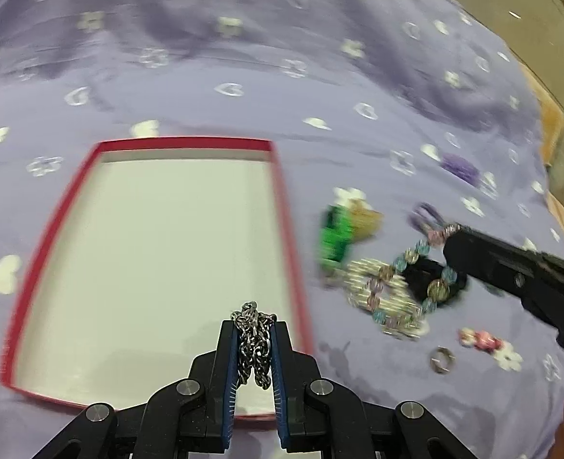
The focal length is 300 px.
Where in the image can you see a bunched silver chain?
(252, 351)

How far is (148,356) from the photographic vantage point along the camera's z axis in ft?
0.585

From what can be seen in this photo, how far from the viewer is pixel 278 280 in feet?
0.794

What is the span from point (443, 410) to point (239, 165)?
0.328 m

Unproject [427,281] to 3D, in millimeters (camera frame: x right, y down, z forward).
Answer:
(141, 47, 260)

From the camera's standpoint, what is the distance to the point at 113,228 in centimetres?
25.0

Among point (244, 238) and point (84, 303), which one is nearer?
point (84, 303)

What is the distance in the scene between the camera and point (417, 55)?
1.667 ft

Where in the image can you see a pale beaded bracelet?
[411, 256]

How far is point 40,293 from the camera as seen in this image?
7.03 inches

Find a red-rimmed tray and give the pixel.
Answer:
[185, 145]

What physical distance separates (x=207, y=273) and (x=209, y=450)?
0.181 meters

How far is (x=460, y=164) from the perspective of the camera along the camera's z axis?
1.492ft

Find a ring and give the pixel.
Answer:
[442,360]

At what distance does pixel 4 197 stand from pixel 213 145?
0.261 meters

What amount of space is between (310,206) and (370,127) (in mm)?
248

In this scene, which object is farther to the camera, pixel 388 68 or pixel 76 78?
pixel 388 68

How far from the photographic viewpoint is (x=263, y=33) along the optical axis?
45.9 cm

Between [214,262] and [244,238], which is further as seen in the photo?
[244,238]

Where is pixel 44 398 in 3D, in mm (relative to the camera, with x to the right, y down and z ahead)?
(-151, 106, 121)

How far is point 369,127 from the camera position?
1.542ft
